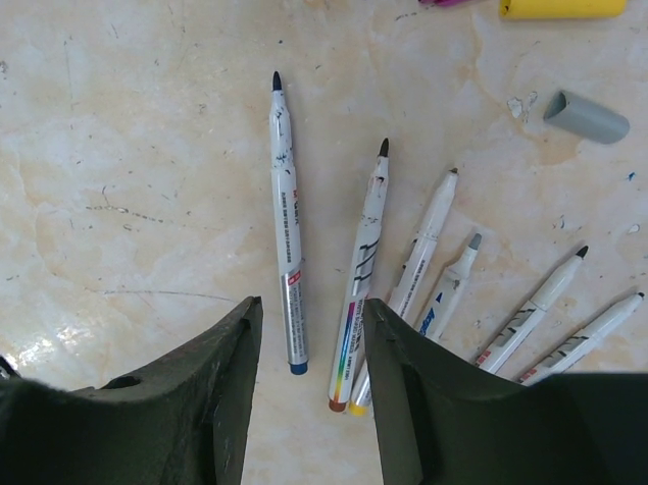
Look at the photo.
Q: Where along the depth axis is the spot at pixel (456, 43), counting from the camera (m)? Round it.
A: 0.15 m.
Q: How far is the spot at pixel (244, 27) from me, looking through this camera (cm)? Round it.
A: 15 cm.
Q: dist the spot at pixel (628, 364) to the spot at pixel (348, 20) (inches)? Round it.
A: 9 in.
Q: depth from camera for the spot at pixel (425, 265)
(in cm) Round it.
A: 18 cm.
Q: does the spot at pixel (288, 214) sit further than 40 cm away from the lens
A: No.
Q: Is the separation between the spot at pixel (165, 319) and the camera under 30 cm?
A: Yes.
